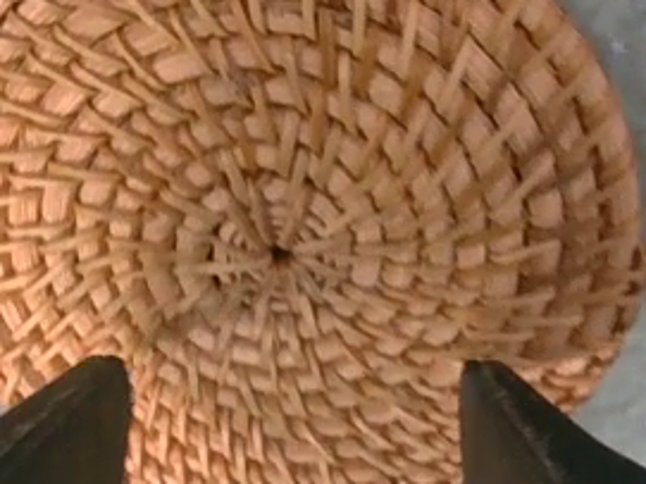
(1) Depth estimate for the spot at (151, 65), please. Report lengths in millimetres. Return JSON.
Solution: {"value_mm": 139}
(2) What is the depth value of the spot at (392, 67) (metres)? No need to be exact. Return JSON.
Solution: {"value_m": 0.14}
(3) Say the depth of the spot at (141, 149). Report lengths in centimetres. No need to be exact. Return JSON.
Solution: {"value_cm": 15}
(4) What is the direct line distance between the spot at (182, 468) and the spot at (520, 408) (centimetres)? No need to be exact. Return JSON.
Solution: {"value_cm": 7}
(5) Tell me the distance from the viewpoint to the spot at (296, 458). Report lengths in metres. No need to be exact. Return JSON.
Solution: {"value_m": 0.17}
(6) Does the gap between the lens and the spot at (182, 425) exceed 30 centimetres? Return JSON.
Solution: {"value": false}
